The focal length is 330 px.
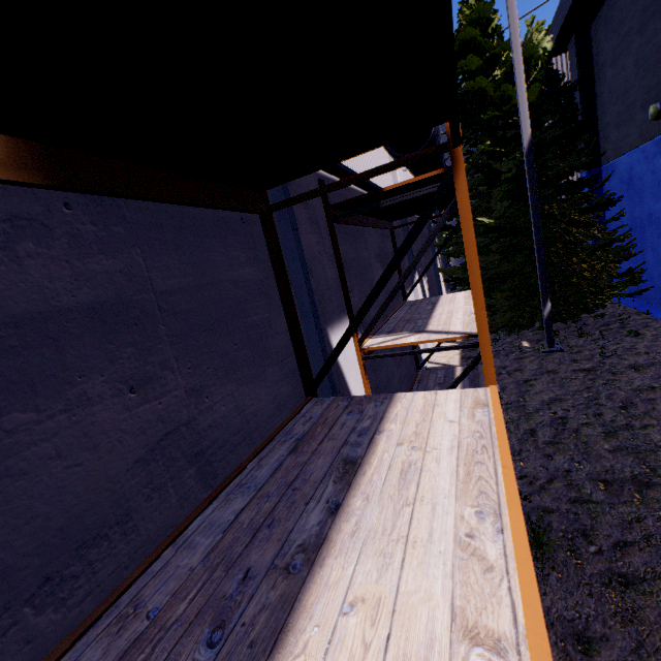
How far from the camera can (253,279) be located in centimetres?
313

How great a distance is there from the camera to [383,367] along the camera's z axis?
668 centimetres

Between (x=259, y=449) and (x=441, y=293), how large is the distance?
57.3 feet

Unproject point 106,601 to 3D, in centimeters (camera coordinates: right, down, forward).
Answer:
(-106, 128, 156)

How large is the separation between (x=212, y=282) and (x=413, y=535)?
2176 millimetres

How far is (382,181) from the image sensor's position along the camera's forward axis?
910 cm

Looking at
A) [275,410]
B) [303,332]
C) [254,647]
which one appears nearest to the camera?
[254,647]

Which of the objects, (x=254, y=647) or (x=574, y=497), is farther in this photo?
(x=574, y=497)

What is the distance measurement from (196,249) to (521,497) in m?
5.01

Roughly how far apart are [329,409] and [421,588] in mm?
1935

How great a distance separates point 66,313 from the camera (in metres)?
1.67

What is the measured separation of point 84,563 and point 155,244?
5.90ft

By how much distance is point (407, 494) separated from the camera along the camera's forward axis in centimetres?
183

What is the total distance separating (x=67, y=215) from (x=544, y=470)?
6114mm

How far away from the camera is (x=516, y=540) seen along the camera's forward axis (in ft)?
4.55

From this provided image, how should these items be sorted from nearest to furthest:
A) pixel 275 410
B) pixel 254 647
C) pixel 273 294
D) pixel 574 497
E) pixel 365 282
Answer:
1. pixel 254 647
2. pixel 275 410
3. pixel 273 294
4. pixel 574 497
5. pixel 365 282

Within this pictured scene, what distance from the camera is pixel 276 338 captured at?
10.9 feet

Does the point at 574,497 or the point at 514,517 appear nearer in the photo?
the point at 514,517

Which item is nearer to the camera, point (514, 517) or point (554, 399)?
point (514, 517)

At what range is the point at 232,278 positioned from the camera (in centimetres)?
286

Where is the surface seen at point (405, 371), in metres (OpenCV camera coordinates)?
(1.90, 1.04, 8.41)

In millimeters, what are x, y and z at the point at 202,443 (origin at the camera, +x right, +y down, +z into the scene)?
(-897, 795, 2324)

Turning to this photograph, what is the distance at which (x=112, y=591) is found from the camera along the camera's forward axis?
168 centimetres
